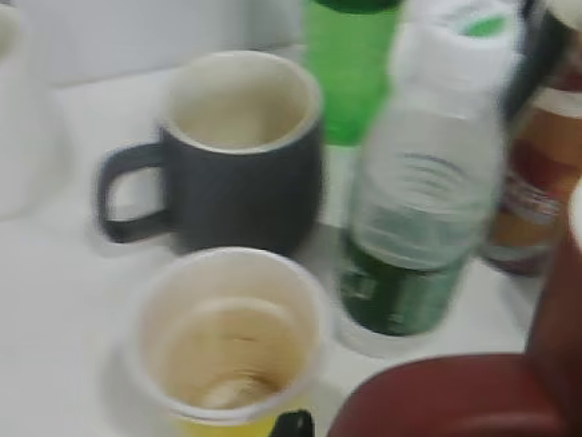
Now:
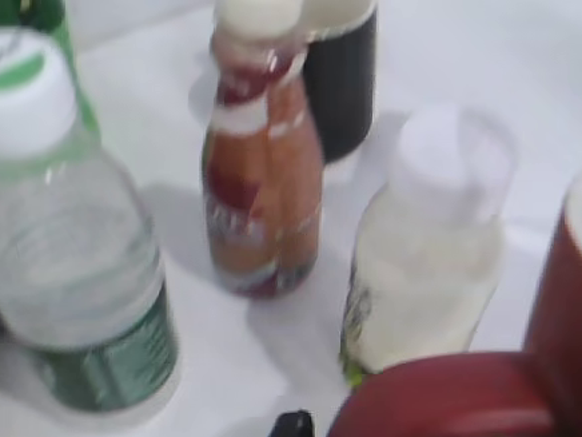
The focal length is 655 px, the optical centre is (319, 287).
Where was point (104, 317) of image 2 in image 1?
[441, 246]
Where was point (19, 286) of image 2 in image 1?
[392, 203]
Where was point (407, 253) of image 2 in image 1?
out of view
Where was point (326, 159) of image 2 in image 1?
out of view
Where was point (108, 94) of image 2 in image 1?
hidden
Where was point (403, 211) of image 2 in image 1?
out of view
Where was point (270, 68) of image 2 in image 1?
out of view
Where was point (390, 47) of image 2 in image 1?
out of view
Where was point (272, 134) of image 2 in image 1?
out of view
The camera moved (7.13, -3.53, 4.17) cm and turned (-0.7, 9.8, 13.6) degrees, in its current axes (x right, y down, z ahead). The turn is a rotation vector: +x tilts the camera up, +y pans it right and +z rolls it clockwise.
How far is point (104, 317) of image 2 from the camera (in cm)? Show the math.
Same point in image 1: (441, 246)
Lens distortion: small
With the camera's turn undone = (441, 246) rotated by (0.7, -9.8, -13.6) degrees = (315, 225)
Disparity in x = 315 − 104 = 211 px
Pixels from centre = 315 − 319 = -4 px
Depth = (focal length × move right − pixels from centre × move ahead) ÷ disparity = (655 × 7.13 − (-4) × 4.17) ÷ 211 = (4670.15 − (-16.68)) ÷ 211 = 4686.83 ÷ 211 = 22.2 cm
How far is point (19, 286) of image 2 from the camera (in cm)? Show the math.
Same point in image 1: (392, 203)
Lens distortion: small
With the camera's turn undone = (392, 203) rotated by (0.7, -9.8, -13.6) degrees = (258, 194)
Disparity in x = 258 − 19 = 239 px
Pixels from centre = 258 − 319 = -61 px
Depth = (focal length × move right − pixels from centre × move ahead) ÷ disparity = (655 × 7.13 − (-61) × 4.17) ÷ 239 = (4670.15 − (-254.37)) ÷ 239 = 4924.52 ÷ 239 = 20.6 cm
